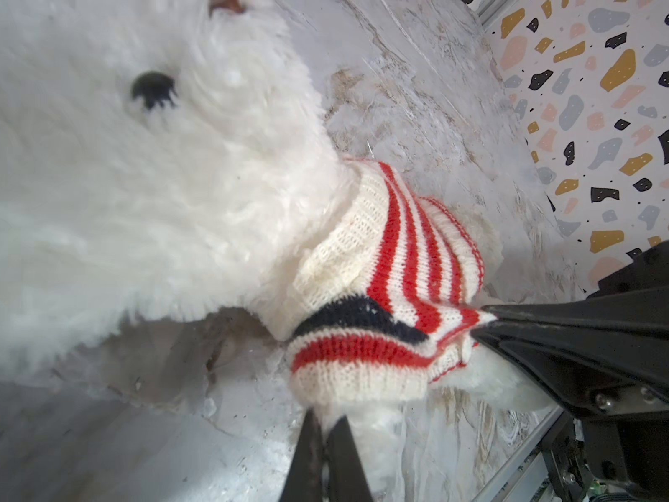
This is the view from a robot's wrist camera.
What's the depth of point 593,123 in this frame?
I'd estimate 596 mm.

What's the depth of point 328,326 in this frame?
I'd estimate 95 mm.

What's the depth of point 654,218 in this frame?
I'd estimate 543 mm.

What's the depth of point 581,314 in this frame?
I'd estimate 126 mm.

